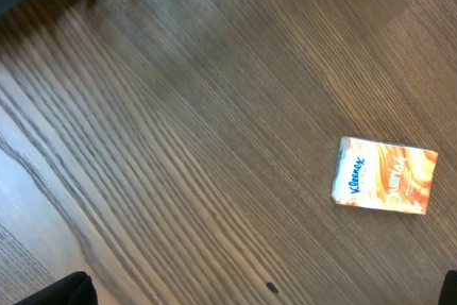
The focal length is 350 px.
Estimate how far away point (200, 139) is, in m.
0.279
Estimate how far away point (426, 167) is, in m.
0.265
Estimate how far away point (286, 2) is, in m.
0.279
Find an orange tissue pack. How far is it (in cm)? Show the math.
Location: (385, 171)
Endpoints: (337, 169), (431, 184)
Apparent span = √((431 - 337)² + (184 - 169)²) = 95 px
Real span ≈ 7.3 cm
Depth = focal length · real span / apparent span = 350 · 7.3 / 95 = 26.9 cm
